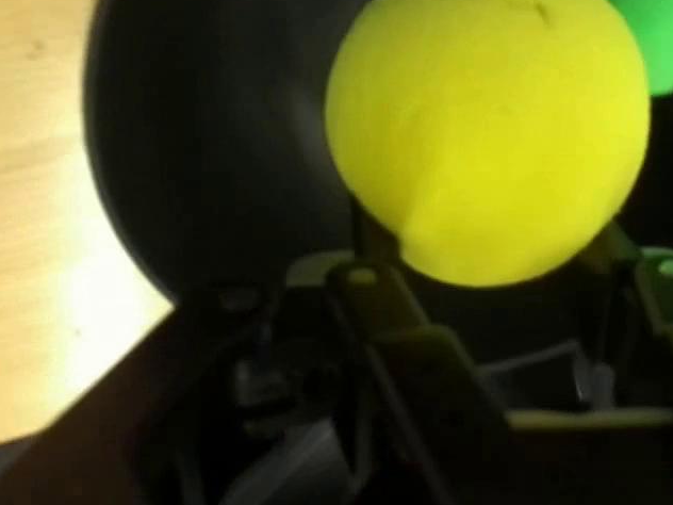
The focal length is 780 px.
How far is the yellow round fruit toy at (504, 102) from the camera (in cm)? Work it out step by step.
Real span ≈ 5.4 cm
Edge pixels: (366, 209), (619, 14)
Span in the image = √((619 − 366)² + (209 − 14)²) = 319 px
Distance = focal length × real span ÷ span in the image = 780 × 5.4 ÷ 319 = 13.2 cm
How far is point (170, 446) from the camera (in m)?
0.10
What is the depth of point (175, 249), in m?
0.18
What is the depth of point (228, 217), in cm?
20.1
